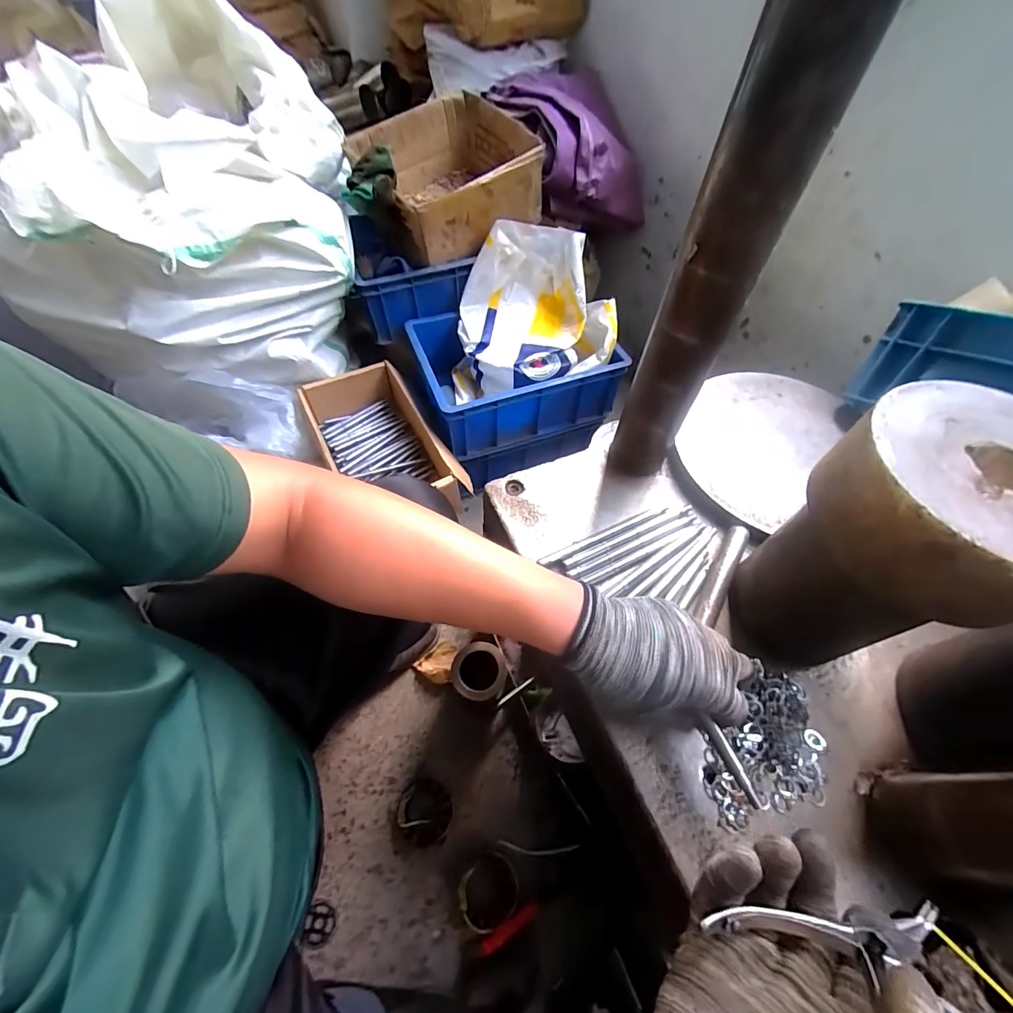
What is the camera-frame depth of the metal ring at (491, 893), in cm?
62.6
